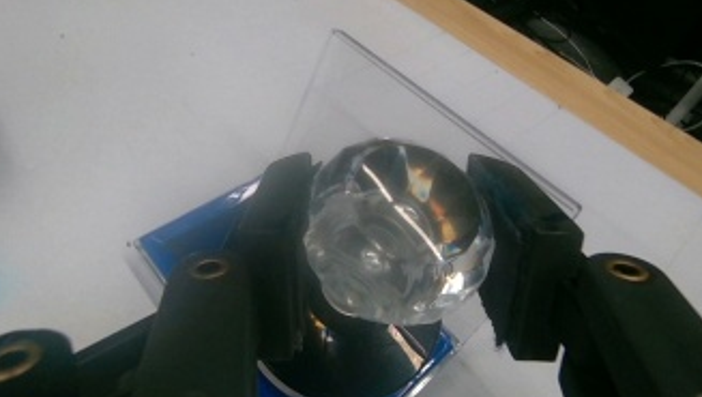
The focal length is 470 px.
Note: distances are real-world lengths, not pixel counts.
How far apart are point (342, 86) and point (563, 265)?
168 mm

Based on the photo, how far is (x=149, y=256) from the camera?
0.220m

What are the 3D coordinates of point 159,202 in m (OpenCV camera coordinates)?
(-0.105, 0.002, 0.256)

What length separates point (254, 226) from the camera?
78 mm

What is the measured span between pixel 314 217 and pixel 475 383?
0.545 feet

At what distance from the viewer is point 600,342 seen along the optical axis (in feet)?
0.210

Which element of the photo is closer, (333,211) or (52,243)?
(333,211)

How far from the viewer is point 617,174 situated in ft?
1.054

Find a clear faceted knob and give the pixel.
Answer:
[396, 230]

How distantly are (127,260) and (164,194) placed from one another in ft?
0.145

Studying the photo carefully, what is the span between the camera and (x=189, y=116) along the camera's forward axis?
301mm

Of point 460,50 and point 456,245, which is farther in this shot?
point 460,50

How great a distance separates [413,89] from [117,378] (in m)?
0.168

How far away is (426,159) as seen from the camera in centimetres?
9.0

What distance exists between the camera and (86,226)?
0.792ft

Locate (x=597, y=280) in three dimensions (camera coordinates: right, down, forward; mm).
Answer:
(36, 12, 69)

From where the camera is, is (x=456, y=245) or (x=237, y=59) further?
(x=237, y=59)

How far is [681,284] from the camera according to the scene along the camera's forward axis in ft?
0.884
